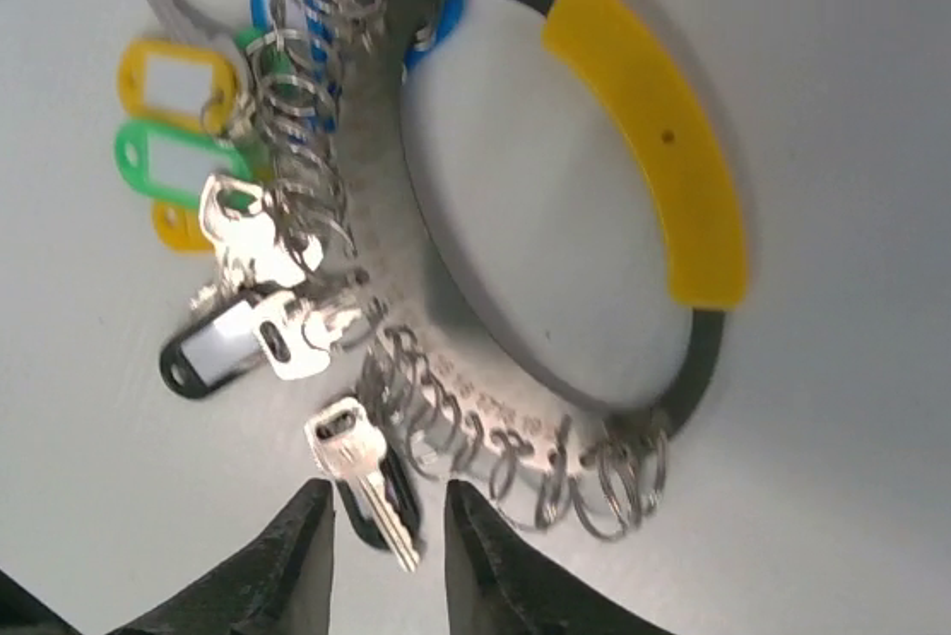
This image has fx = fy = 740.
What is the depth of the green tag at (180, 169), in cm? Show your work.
Actual span ~ 2.1 cm
Opposite edges: (170, 203), (191, 135)
Apparent span = sqrt((191 - 170)**2 + (203 - 135)**2) = 71 px
Depth = focal length * actual span / apparent span = 740 * 2.1 / 71 = 21.9 cm
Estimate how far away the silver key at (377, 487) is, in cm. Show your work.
Actual span ~ 4.6 cm
Opposite edges: (323, 411), (413, 538)
Apparent span = sqrt((413 - 323)**2 + (538 - 411)**2) = 156 px
Depth = focal length * actual span / apparent span = 740 * 4.6 / 156 = 21.8 cm
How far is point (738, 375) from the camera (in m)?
0.174
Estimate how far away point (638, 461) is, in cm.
18.7
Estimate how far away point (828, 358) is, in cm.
16.6
